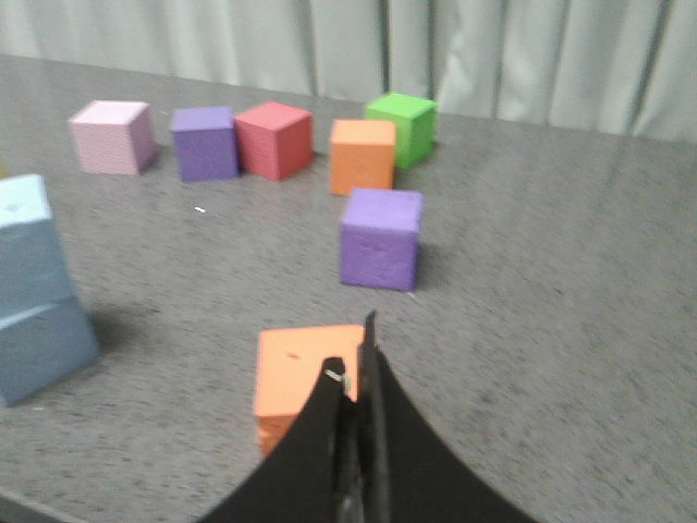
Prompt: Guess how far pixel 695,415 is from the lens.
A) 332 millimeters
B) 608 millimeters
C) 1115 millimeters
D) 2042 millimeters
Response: A) 332 millimeters

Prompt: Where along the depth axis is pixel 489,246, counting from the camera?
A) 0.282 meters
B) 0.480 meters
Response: B) 0.480 meters

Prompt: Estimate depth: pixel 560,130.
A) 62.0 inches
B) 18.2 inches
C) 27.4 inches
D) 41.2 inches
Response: C) 27.4 inches

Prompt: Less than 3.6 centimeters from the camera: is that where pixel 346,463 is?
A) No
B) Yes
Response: A) No

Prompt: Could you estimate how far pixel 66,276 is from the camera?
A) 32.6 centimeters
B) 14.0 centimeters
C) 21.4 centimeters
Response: A) 32.6 centimeters

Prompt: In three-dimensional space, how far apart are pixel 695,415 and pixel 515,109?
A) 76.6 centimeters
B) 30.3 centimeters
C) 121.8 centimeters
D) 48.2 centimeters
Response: D) 48.2 centimeters

